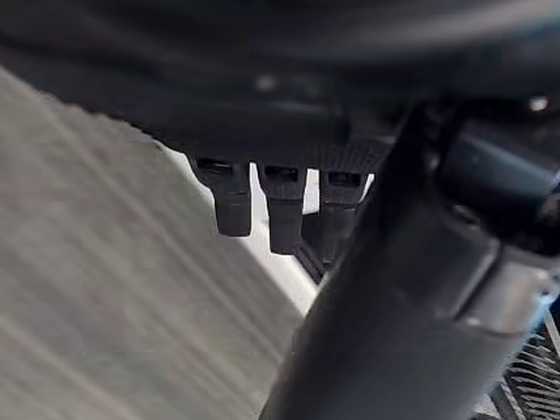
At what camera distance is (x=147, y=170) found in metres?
0.73

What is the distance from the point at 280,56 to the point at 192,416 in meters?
0.76

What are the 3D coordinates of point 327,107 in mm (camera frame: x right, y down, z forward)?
(7, -14, 57)

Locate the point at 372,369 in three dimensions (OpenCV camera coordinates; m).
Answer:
(0.014, 0.025, 0.059)

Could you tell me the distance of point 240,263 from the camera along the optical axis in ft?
2.57

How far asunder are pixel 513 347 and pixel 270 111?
50 millimetres

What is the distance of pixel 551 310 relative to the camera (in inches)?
15.68

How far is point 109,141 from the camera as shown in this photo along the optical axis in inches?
27.75

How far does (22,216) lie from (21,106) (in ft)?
0.51

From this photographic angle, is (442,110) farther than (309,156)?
No

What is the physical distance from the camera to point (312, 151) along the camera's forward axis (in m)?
0.07

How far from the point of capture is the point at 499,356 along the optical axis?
2.10 inches

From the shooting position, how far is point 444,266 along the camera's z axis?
0.165ft

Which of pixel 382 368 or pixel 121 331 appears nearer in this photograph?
pixel 382 368

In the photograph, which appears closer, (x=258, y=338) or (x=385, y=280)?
(x=385, y=280)

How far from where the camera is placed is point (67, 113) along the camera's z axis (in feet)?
2.24

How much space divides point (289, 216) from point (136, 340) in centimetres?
60.0

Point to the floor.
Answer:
(59,325)
